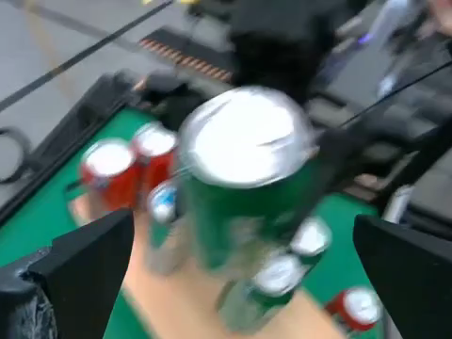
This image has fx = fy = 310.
Of the two ends of the x-interval covering the green soda can at 310,243 and the red can at 109,169, which, right or left, is set by the green soda can at 310,243? -> Right.
From the camera's view, would pushing the red can at 109,169 on its right side make it slide toward the green soda can at 310,243? -> No.
If the picture were mirrored top-to-bottom, would the green soda can at 310,243 then sit nearer the bottom edge than the red can at 109,169? -> No.
